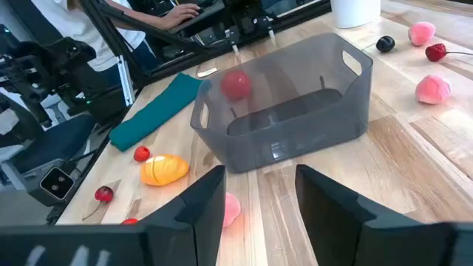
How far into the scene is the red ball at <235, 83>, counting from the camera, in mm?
Looks like 371 mm.
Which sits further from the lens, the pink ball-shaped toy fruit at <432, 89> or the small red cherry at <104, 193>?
That's the small red cherry.
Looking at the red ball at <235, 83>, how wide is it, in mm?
It measures about 49 mm.
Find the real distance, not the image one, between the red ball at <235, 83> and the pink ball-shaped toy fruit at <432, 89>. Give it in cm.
I'd say 24.7 cm.
